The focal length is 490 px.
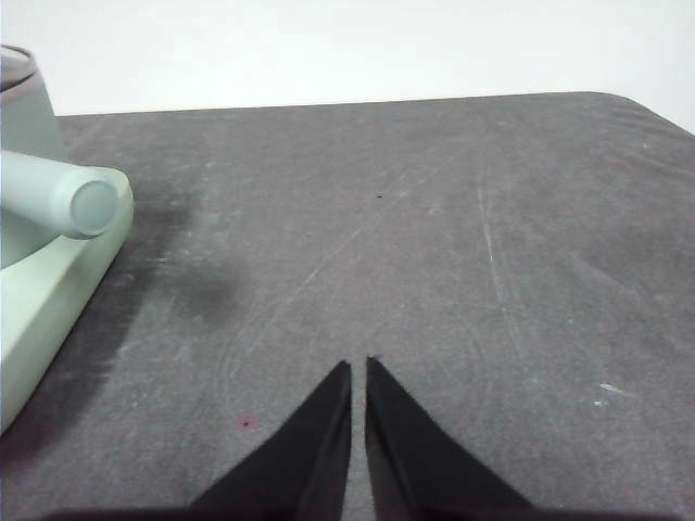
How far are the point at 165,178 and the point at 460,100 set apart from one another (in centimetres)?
43.9

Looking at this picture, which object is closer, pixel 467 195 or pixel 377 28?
pixel 467 195

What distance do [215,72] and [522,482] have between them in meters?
0.630

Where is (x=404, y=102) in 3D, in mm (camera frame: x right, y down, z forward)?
(70, -228, 715)

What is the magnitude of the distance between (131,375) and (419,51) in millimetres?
566

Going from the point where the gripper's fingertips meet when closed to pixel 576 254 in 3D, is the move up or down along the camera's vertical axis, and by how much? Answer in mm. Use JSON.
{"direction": "up", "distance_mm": 33}

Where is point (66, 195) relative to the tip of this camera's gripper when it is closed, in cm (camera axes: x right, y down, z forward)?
(-12.1, -5.6, 8.2)

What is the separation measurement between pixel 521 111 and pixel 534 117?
0.097ft

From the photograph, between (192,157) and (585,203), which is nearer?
(585,203)

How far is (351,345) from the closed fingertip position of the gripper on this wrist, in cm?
17.8

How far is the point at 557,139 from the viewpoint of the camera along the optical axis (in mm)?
584

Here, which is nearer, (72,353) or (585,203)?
(72,353)

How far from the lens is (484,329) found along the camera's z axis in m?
0.310

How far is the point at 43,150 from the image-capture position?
0.283 meters

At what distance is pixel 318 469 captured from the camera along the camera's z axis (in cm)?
7.7

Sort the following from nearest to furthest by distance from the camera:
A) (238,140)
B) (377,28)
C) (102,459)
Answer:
1. (102,459)
2. (238,140)
3. (377,28)

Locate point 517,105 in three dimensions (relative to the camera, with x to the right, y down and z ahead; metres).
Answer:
(0.228, -0.217, 0.695)

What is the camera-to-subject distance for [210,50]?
2.146 ft

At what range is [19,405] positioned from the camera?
23.2cm

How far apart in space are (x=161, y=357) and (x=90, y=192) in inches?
4.65

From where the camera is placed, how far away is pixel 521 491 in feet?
0.727

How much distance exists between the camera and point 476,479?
7.2 centimetres

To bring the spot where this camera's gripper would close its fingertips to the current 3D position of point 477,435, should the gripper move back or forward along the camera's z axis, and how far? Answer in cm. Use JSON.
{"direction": "forward", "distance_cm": 12.2}

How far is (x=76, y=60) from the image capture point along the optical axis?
650 millimetres

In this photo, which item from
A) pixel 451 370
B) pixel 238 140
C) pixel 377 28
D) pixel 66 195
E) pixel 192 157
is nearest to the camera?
pixel 66 195

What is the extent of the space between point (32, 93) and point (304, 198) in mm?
234

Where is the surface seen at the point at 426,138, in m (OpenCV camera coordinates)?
(0.085, -0.146, 0.592)
